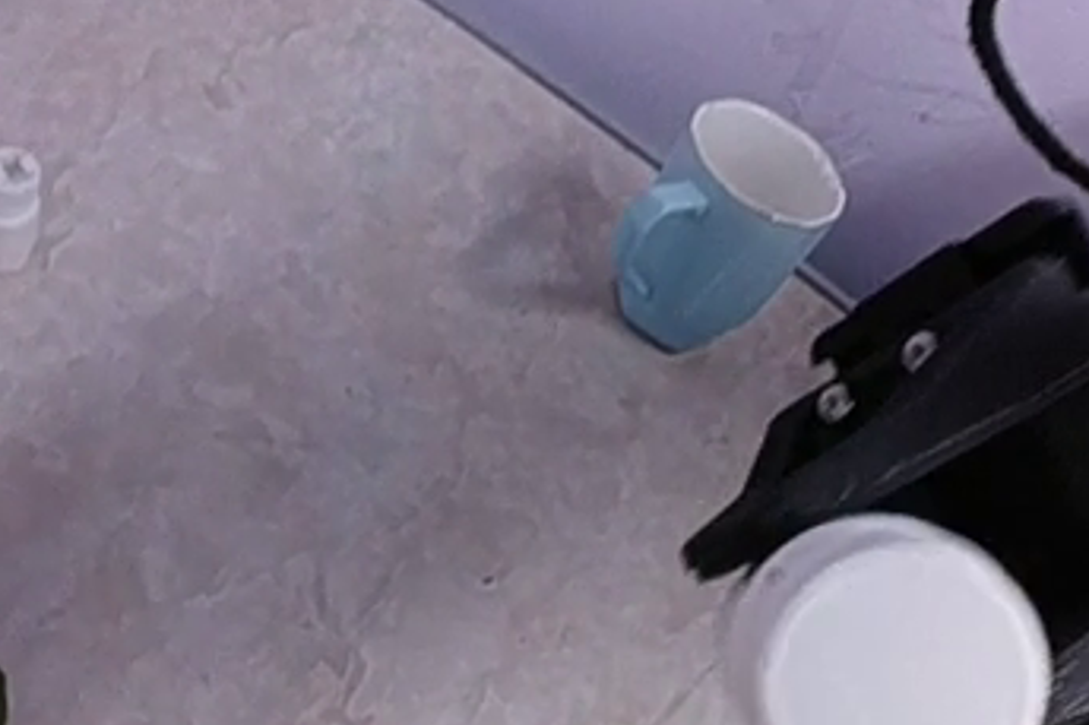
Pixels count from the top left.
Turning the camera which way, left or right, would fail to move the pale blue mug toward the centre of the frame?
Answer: left
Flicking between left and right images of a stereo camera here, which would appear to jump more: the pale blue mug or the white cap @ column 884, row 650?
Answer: the white cap
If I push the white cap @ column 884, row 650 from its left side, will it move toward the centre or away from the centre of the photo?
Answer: away from the centre
